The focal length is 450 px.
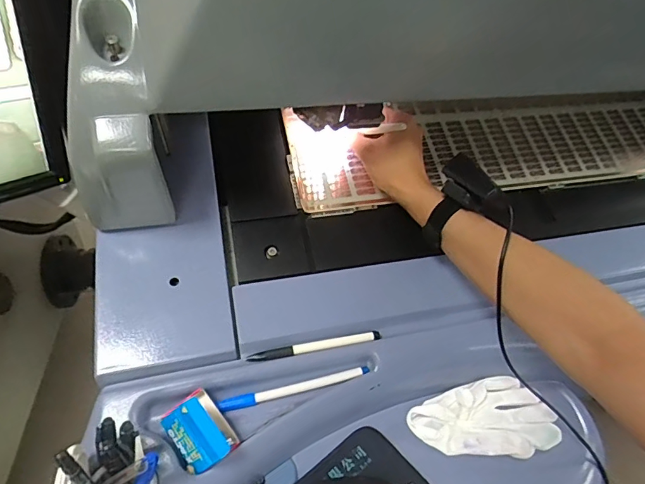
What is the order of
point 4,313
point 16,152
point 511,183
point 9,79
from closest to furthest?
point 9,79 < point 16,152 < point 511,183 < point 4,313

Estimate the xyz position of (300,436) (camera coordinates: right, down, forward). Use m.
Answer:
(-0.020, 0.184, 0.428)

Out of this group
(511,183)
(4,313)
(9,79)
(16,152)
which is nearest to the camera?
(9,79)

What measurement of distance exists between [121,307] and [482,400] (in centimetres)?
37.8

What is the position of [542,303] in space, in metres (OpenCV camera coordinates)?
(0.183, 0.051, 0.363)

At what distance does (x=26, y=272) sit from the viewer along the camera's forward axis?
1.162 metres

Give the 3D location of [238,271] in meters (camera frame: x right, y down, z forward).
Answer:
(-0.088, 0.031, 0.481)

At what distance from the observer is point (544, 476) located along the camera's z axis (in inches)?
17.00

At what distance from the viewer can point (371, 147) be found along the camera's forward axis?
49.5cm

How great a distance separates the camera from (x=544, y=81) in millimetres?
562

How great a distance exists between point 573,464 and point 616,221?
407 millimetres

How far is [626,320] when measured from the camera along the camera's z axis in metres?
0.326

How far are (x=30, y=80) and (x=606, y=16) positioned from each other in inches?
21.10

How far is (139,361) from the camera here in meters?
0.430

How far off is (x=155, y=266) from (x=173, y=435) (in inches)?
6.39

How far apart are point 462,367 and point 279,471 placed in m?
0.219

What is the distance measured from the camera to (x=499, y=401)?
18.52 inches

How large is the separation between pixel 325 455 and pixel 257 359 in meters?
0.116

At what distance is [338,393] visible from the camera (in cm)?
44.0

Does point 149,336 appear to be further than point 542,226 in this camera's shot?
No

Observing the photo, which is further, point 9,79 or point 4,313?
point 4,313

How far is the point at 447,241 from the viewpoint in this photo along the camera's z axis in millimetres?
441

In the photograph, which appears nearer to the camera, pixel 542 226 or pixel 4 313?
pixel 542 226
